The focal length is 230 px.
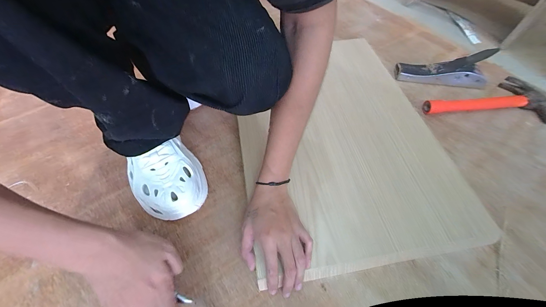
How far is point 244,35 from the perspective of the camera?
216 millimetres

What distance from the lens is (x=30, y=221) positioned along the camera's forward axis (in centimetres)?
22.4

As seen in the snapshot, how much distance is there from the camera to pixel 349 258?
34.2 centimetres

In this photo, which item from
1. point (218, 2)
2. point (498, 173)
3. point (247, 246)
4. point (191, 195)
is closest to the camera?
point (218, 2)

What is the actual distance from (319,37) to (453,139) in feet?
1.40

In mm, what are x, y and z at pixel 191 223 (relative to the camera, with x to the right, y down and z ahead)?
(-137, 117, 391)

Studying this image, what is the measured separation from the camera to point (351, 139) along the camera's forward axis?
457 mm

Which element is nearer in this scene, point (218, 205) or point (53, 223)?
point (53, 223)

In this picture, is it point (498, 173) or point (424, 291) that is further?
point (498, 173)

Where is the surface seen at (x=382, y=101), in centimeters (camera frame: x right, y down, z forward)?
(24.5, -11.6, 52.0)

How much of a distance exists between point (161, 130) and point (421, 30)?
80.7cm

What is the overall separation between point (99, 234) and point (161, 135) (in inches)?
5.65

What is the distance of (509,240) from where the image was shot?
0.37 metres

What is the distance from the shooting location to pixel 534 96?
0.56 metres

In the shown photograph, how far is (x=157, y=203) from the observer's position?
0.36 metres

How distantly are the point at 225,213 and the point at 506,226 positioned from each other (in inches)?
18.68

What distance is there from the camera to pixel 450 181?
15.90 inches

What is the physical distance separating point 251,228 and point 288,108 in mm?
180

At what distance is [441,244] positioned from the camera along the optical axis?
1.184ft

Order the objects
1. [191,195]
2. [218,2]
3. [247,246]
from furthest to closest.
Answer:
[191,195]
[247,246]
[218,2]

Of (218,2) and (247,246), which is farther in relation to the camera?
(247,246)

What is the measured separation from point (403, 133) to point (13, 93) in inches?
35.16

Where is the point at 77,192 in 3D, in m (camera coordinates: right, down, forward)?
(-0.356, 0.071, 0.424)
